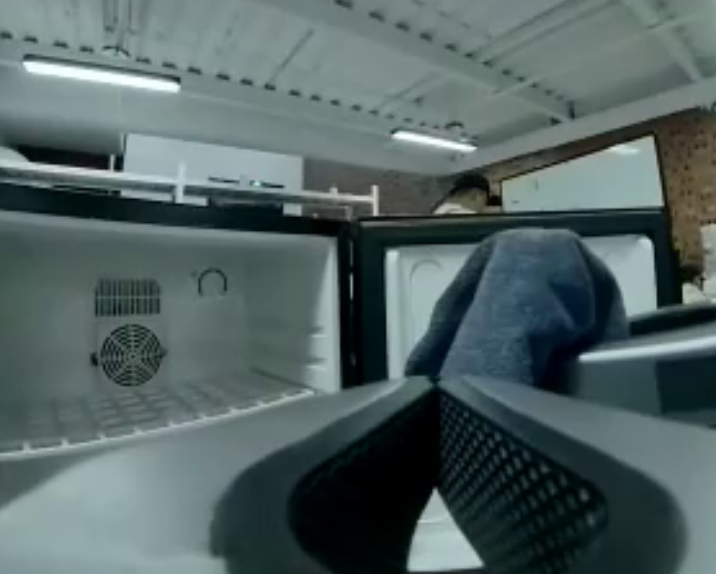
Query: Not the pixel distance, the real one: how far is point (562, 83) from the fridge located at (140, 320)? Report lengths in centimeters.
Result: 388.7 cm
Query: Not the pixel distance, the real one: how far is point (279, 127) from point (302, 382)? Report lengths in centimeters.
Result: 386.5 cm
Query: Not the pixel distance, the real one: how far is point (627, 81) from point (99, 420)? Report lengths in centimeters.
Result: 422.5 cm
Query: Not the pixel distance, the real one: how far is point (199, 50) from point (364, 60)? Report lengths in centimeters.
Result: 142.0 cm
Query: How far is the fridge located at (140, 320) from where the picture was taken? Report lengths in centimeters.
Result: 51.7 cm
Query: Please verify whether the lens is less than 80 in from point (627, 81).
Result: no
